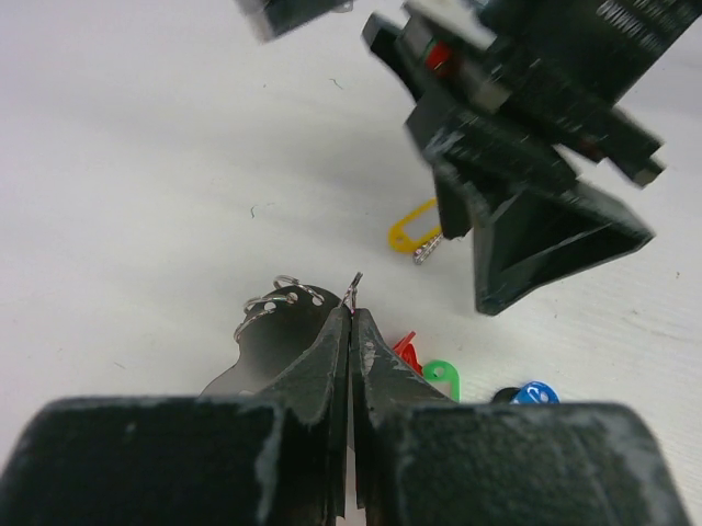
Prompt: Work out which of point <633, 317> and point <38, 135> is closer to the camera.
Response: point <633, 317>

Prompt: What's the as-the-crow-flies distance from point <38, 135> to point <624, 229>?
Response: 0.402 m

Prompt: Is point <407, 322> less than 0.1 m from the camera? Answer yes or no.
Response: no

